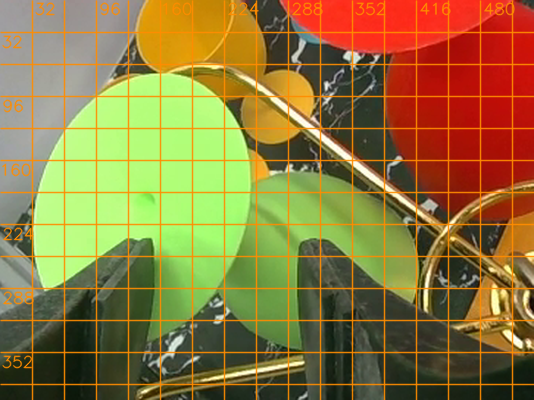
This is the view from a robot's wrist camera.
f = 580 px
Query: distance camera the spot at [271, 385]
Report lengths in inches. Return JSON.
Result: {"estimate_in": 19.0}
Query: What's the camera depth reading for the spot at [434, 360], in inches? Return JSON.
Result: {"estimate_in": 2.8}
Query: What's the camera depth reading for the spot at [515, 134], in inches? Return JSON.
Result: {"estimate_in": 8.3}
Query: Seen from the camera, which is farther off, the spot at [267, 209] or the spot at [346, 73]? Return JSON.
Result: {"estimate": "spot at [346, 73]"}
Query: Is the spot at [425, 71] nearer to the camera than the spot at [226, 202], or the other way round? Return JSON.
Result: {"estimate": "spot at [226, 202]"}
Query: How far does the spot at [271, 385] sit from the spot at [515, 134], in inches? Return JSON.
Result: {"estimate_in": 13.3}
